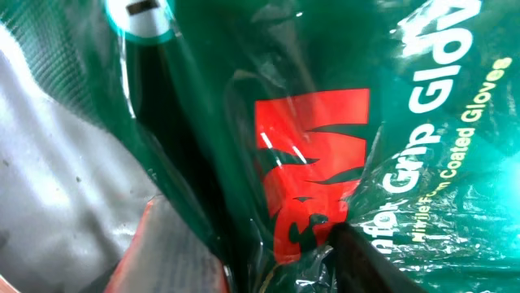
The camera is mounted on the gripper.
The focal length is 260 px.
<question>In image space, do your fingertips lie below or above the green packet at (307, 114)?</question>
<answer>below</answer>
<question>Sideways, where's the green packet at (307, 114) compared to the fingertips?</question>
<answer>right 0.6 inches</answer>
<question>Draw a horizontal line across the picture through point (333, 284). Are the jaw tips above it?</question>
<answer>yes</answer>
